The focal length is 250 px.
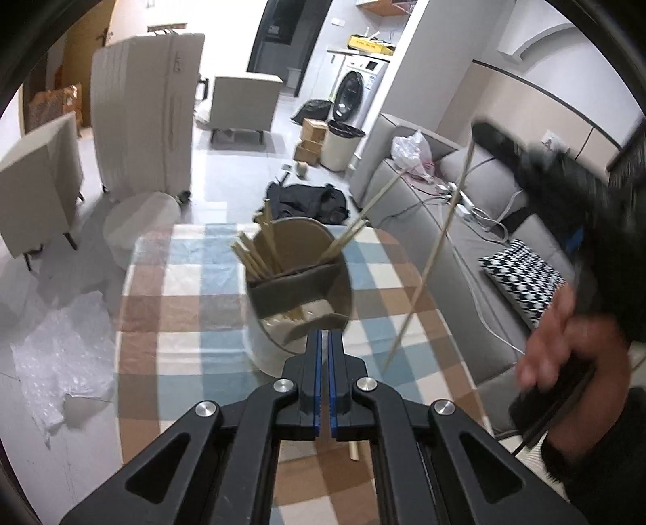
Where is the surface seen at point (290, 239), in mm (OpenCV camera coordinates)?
(-32, -37, 250)

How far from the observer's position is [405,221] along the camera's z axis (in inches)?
35.39

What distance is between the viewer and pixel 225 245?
42.8 centimetres

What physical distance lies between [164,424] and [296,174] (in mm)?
1370

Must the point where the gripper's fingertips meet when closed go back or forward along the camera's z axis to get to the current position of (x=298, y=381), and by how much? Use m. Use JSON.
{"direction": "back", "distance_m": 0.049}

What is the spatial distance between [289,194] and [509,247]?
0.924 meters

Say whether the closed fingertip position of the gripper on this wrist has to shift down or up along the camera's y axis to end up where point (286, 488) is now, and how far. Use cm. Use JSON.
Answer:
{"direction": "down", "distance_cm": 22.3}

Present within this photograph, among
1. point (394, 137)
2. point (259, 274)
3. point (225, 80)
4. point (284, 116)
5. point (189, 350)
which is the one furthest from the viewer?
point (284, 116)

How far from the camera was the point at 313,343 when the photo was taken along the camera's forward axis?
0.106 metres

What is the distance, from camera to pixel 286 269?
25.6 centimetres

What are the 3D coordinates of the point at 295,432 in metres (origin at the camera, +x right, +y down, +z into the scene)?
(-0.008, 0.047, 0.064)

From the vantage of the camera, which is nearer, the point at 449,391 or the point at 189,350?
the point at 189,350

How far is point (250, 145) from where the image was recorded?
1.463 meters

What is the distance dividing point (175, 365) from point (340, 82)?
2.281 meters

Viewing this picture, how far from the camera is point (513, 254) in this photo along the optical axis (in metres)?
0.606

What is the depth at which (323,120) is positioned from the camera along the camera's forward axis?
1.900m

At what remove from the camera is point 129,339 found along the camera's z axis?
267mm

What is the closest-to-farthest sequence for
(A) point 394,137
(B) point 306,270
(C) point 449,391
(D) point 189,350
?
(B) point 306,270 → (D) point 189,350 → (C) point 449,391 → (A) point 394,137

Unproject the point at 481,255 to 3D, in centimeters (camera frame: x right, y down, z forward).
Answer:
(53.1, -6.8, 71.1)

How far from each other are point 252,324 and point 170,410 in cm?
17.0

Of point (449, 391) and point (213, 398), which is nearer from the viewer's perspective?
point (213, 398)

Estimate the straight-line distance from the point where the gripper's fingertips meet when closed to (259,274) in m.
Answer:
0.117

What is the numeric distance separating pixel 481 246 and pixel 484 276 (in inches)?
6.97

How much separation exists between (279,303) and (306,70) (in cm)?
337.3

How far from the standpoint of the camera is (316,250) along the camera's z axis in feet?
0.865

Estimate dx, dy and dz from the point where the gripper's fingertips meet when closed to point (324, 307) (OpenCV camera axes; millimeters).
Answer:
(3, 6, 181)

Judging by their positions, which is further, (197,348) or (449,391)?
(449,391)
